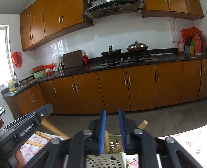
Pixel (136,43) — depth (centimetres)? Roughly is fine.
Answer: I'd say 138 cm.
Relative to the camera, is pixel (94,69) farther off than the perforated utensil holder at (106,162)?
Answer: Yes.
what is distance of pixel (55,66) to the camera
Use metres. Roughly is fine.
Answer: 2.04 m.
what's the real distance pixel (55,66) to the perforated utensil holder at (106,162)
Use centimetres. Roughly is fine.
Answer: roughly 215 cm
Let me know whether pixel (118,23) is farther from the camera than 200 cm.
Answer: No.
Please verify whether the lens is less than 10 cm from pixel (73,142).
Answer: Yes.
